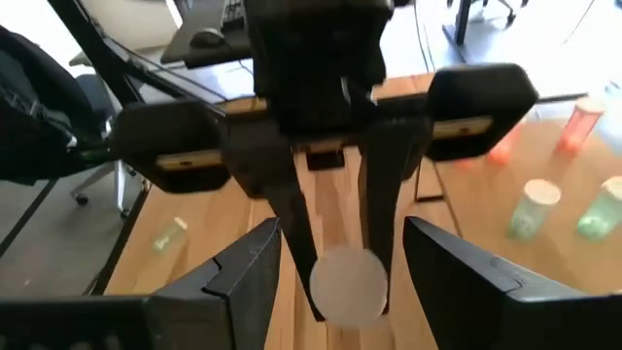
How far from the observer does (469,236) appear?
316 mm

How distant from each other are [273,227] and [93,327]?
0.060 m

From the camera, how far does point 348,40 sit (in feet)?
0.441

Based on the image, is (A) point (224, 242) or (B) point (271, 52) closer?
(B) point (271, 52)

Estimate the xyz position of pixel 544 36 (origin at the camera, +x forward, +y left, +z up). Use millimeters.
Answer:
(2393, -1749, 1065)

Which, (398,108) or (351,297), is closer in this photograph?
(351,297)

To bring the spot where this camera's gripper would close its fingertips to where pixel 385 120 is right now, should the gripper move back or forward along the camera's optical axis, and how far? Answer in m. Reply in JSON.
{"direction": "forward", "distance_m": 0.034}

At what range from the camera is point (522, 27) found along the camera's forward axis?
8.258 feet

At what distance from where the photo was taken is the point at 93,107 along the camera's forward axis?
4.753ft

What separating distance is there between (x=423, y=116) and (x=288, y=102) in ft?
0.205

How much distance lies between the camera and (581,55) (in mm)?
2157

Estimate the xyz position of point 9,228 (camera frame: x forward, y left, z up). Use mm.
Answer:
(1794, 1774, -311)

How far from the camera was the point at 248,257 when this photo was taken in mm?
73

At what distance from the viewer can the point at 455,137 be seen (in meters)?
0.178

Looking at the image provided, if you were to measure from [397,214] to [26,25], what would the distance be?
6.902 feet

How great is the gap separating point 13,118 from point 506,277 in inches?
35.34

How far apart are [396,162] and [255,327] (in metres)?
0.098

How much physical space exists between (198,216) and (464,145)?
0.513 m

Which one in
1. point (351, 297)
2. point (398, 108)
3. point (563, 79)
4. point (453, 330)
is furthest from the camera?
point (563, 79)

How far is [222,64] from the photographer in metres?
0.971

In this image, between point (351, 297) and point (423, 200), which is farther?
point (423, 200)

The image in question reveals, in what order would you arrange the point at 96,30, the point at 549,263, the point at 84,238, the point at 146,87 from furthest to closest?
the point at 84,238 > the point at 146,87 > the point at 96,30 > the point at 549,263

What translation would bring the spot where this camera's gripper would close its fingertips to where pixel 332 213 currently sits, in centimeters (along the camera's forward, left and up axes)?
(43.2, -1.6, -4.7)

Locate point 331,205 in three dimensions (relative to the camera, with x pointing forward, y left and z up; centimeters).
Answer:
(55.2, -2.6, -5.4)

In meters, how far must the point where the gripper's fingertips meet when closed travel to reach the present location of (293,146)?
0.059

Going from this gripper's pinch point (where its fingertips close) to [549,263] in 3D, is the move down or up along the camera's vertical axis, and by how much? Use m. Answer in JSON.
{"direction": "down", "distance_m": 0.063}

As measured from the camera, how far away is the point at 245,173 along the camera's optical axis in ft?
0.455
